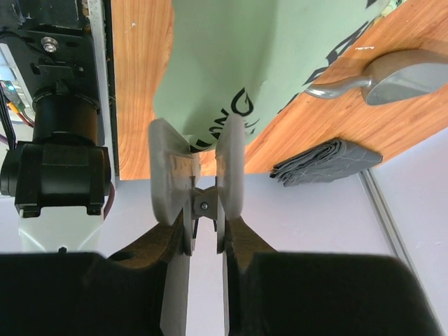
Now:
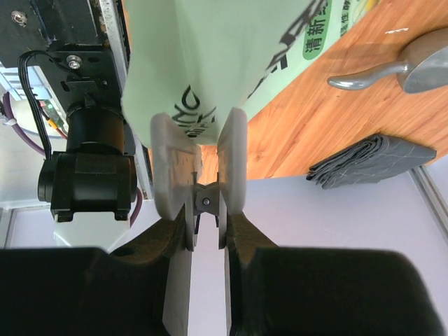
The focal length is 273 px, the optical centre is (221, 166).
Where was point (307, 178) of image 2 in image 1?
[270, 175]
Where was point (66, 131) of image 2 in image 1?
[28, 116]
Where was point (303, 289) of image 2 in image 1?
on the gripper
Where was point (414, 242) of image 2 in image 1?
[359, 237]
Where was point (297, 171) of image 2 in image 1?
[261, 169]
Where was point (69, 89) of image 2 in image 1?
[40, 72]
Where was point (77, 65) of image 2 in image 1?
[53, 48]
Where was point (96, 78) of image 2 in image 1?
[72, 64]
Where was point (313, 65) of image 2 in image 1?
hidden
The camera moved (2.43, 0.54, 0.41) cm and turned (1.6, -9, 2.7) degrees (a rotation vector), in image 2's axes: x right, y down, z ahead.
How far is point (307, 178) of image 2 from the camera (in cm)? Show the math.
Same point in image 1: (270, 175)
Lens distortion: small
With the camera's turn undone = (270, 175) rotated by (-1.6, 9, -2.7) degrees = (317, 180)
Parallax in x = 317 - 307 = 10 px
Pixels from centre = 317 - 221 = 96 px
Depth = (focal length * move right - pixels from centre * move ahead) / parallax = (273 * 2.43 - 96 * 0.41) / 10 = (663.39 - 39.36) / 10 = 624.03 / 10 = 62.4 cm
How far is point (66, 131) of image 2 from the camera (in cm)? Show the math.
Same point in image 1: (28, 116)
Lens distortion: small
With the camera's turn undone = (28, 116) rotated by (-1.6, 9, -2.7) degrees = (85, 135)
Parallax in x = 85 - 66 = 19 px
Pixels from centre = 85 - 221 = -136 px
Depth = (focal length * move right - pixels from centre * move ahead) / parallax = (273 * 2.43 - (-136) * 0.41) / 19 = (663.39 - (-55.76)) / 19 = 719.15 / 19 = 37.9 cm
